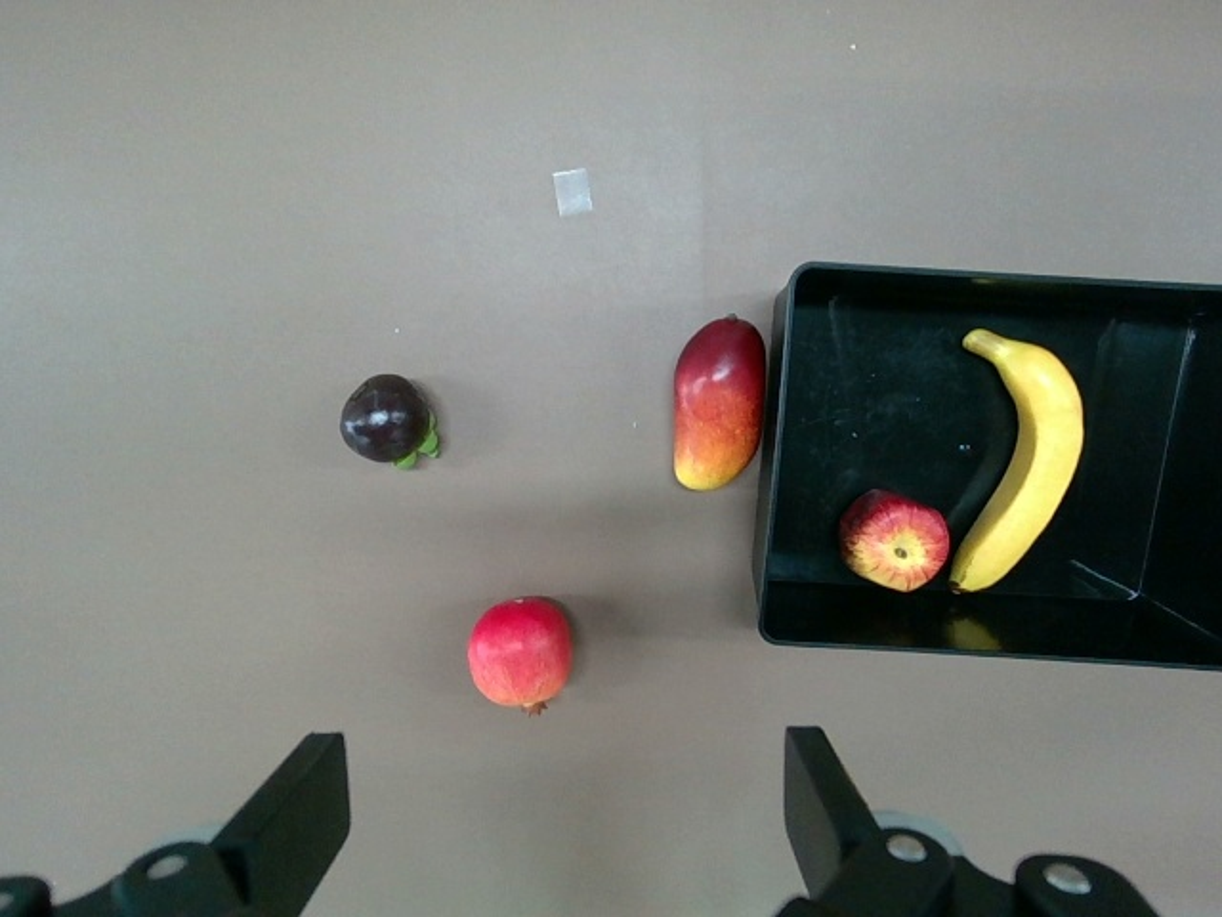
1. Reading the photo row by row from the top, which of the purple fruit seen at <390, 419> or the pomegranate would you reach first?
the purple fruit
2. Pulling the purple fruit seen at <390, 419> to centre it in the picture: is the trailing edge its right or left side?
left
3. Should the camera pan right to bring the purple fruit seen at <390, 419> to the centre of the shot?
no
